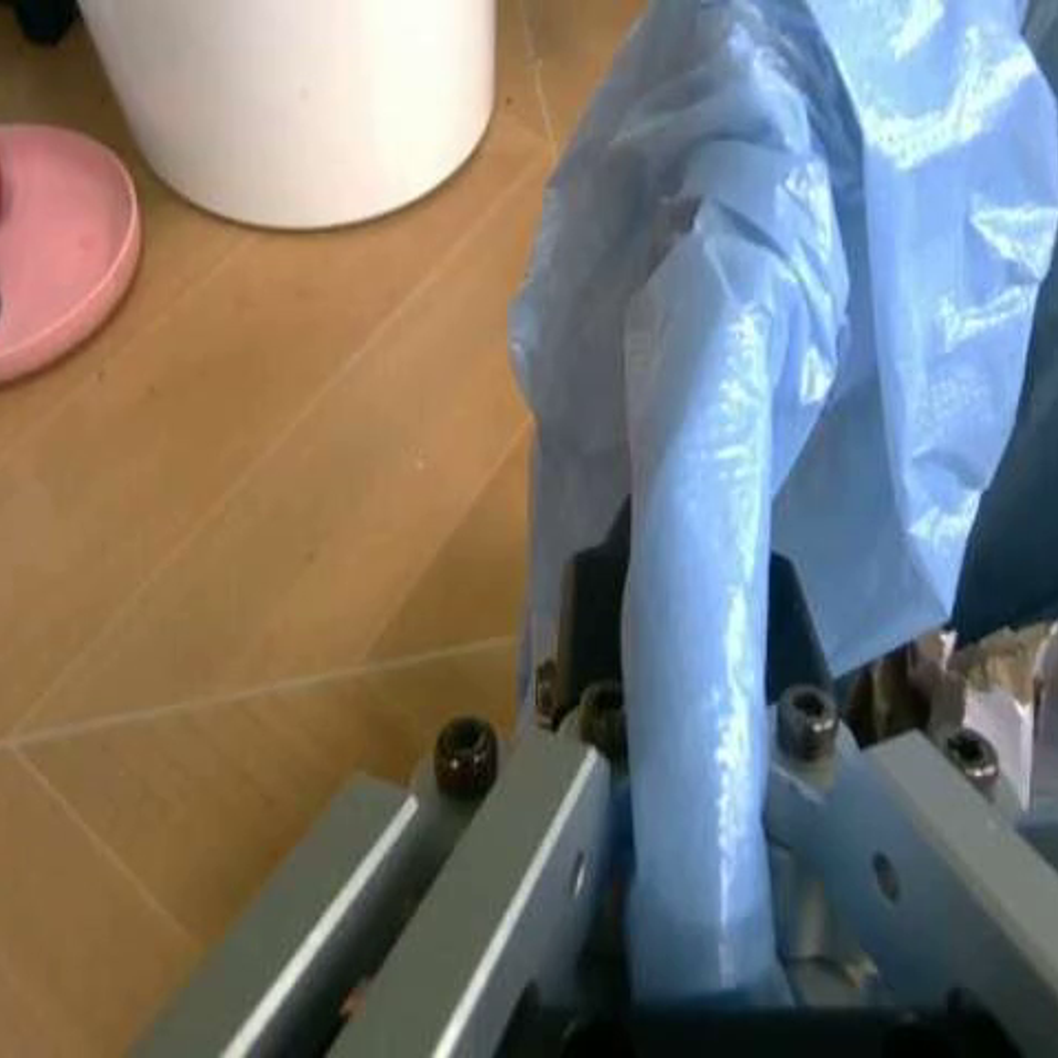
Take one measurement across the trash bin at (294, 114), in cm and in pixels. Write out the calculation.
Real size ≈ 29.5 cm
Edges: (126, 114), (488, 114)
Size in pixels = 488 - 126 = 362 px
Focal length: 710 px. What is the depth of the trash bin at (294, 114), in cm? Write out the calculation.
Depth = focal length × real size / size in pixels = 710 × 29.5 / 362 = 57.9 cm
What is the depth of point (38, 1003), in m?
0.362
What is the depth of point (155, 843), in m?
0.399
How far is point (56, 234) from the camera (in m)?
0.563
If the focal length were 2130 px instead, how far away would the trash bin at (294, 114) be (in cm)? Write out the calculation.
Depth = focal length × real size / size in pixels = 2130 × 29.5 / 362 = 173.6 cm
